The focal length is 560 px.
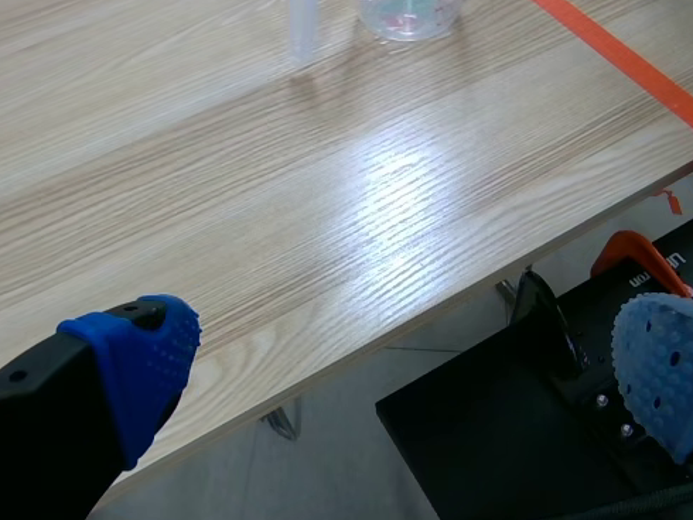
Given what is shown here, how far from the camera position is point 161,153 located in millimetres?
359

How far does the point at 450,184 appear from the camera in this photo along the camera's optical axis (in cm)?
32.8

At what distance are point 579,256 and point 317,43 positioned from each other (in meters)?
0.802

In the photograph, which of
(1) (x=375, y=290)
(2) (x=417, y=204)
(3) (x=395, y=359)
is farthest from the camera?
(3) (x=395, y=359)

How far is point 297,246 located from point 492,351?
0.269m

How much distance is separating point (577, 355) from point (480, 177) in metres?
0.235

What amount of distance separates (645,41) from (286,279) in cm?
29.5

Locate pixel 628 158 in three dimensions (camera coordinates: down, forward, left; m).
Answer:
(-0.060, 0.328, -0.167)

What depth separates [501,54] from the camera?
1.256ft

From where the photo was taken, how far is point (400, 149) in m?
0.345

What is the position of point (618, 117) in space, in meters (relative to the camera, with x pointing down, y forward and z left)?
(-0.088, 0.345, -0.169)

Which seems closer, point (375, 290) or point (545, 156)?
point (375, 290)

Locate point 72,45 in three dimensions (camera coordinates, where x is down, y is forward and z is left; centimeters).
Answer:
(-15.8, 42.6, 20.2)

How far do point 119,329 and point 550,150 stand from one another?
0.303 meters

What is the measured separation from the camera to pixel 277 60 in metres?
0.398

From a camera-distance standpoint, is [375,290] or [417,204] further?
[417,204]

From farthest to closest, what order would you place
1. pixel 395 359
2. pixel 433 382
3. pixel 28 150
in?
pixel 395 359 > pixel 433 382 > pixel 28 150

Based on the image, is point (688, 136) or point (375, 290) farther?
point (688, 136)

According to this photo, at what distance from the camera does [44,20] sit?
1.463ft

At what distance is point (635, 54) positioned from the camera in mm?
374

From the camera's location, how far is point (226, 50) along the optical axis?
1.340 feet

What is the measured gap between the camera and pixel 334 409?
3.304 ft
